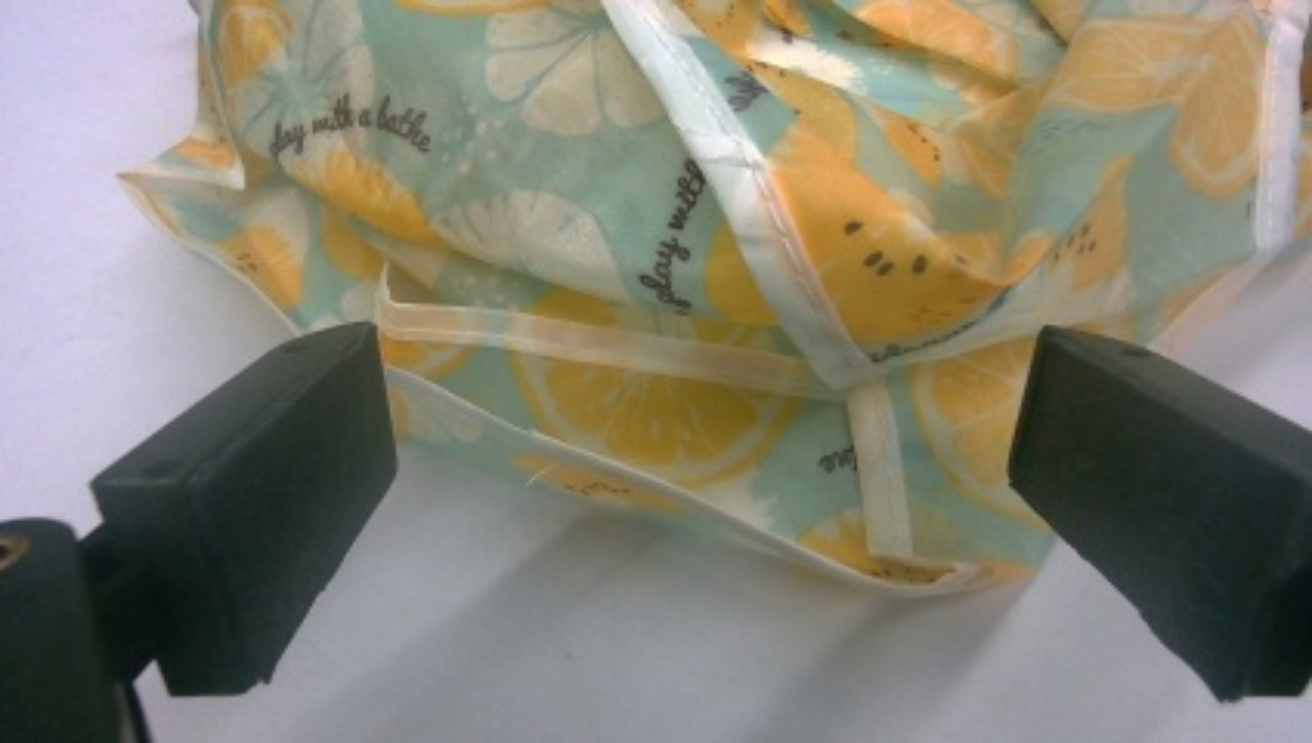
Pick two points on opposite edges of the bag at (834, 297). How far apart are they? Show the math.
Real size ≈ 19.1 cm
Edges: (267, 297), (1223, 297)
Size in the image = 1223 - 267 = 956 px
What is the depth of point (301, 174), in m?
0.128
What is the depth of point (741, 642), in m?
0.111
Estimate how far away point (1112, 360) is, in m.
0.076
